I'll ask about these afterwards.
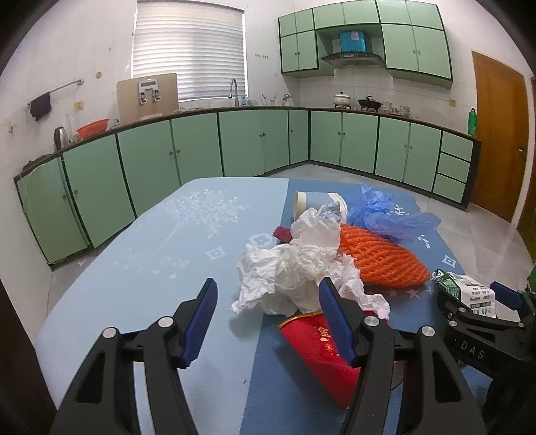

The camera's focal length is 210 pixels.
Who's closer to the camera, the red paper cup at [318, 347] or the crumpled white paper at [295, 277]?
the red paper cup
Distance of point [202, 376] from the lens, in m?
Roughly 0.128 m from the viewpoint.
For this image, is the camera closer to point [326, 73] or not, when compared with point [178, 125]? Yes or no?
no
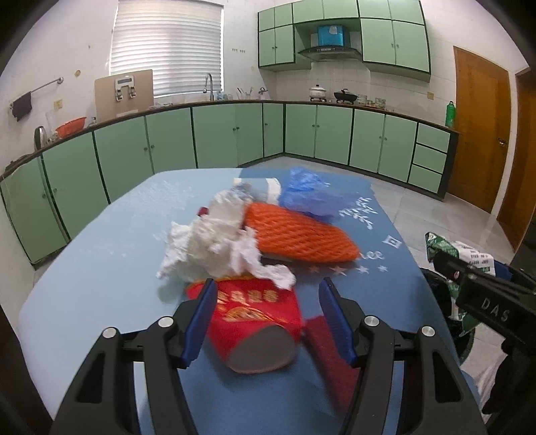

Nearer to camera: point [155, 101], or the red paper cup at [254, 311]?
The red paper cup at [254, 311] sits closer.
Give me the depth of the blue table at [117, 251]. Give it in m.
Estimated at 0.245 m.
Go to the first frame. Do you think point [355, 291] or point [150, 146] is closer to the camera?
point [355, 291]
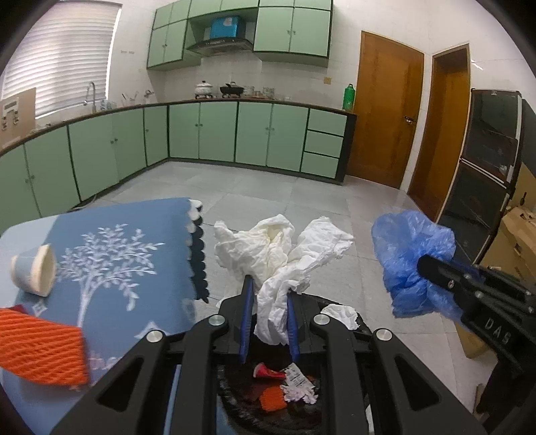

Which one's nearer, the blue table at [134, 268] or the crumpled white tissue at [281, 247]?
The crumpled white tissue is the nearer one.
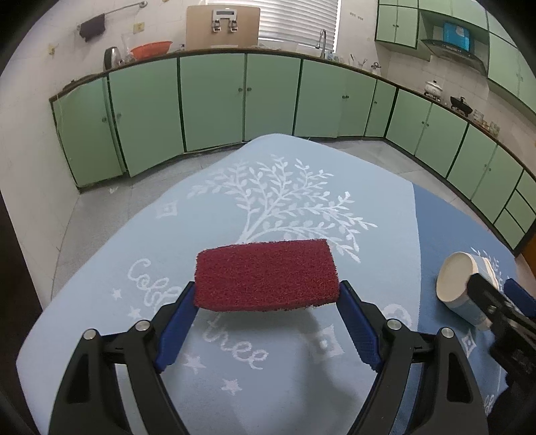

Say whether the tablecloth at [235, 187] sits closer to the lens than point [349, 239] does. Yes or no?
no
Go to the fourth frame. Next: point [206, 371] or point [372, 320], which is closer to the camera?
Should be point [372, 320].
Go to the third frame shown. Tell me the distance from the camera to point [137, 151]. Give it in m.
Close to 1.739 m.
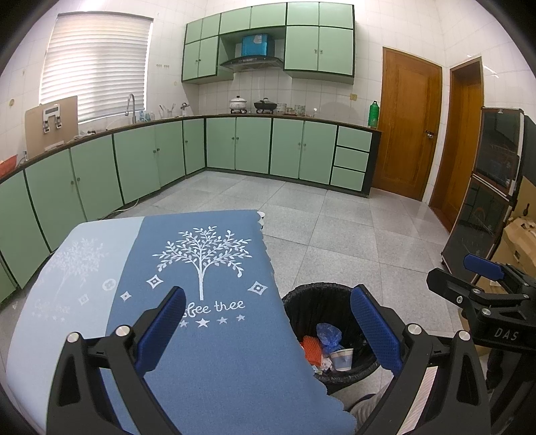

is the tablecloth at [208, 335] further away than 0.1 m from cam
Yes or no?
yes
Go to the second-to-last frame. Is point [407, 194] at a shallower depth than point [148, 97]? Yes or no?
yes
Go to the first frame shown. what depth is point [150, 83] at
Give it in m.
Approximately 1.175 m.
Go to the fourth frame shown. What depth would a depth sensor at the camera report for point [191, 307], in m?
0.098 m or so.
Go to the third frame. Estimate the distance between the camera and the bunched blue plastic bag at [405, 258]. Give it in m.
0.143 m or so.
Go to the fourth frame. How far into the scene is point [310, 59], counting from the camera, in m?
It's about 1.126 m away.
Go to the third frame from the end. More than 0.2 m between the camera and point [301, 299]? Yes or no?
no
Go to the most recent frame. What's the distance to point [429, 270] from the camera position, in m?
Roughly 1.089 m from the viewpoint.
